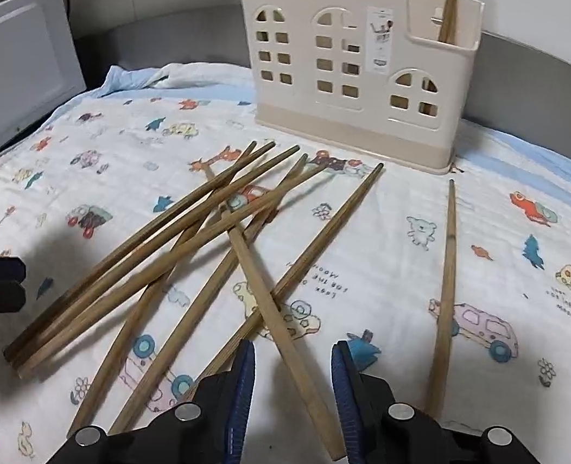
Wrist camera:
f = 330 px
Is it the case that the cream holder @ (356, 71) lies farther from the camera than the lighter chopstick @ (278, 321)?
Yes
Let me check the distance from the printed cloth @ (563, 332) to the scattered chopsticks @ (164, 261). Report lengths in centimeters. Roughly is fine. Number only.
24
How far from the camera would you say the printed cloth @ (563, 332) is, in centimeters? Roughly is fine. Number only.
14
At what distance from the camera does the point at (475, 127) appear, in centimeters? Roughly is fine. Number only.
30
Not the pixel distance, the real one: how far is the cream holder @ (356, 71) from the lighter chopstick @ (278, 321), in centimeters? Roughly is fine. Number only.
19
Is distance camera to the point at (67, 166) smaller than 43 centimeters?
Yes
